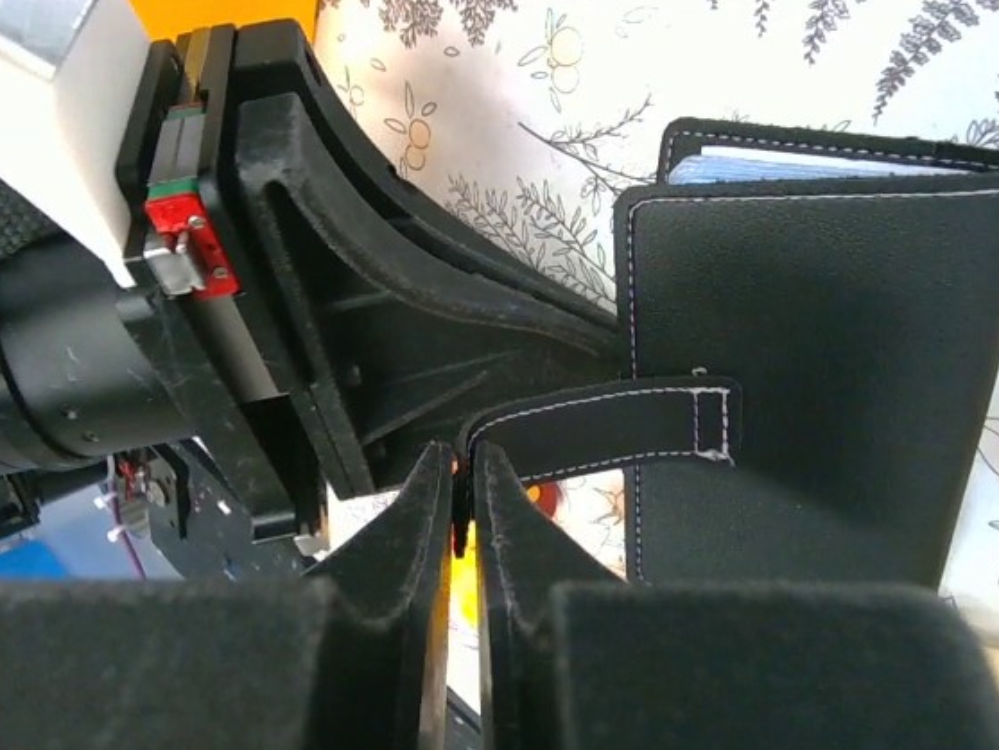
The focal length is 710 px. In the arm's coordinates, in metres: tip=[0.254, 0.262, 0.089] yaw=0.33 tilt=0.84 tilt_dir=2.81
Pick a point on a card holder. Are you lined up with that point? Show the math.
Card holder: at (852, 296)
Going straight down, the gripper lands at: (639, 362)
Error right in the image ≈ 0.057 m
Error up in the image ≈ 0.036 m
Image right, in the arm's axes = (cos(yaw), sin(yaw)) = (cos(0.33), sin(0.33)) = (0.946, 0.324)
Image up, in the arm's axes = (-sin(yaw), cos(yaw)) = (-0.324, 0.946)
Move = error right × image right + error up × image up = 0.057 × (0.946, 0.324) + 0.036 × (-0.324, 0.946) = (0.042, 0.053) m
Goal = tip + move = (0.254, 0.262) + (0.042, 0.053) = (0.296, 0.315) m
Length of the move = √(0.042² + 0.053²) = 0.068 m
Lined up (within 0.02 m)? 0.068 ≥ 0.02, so no
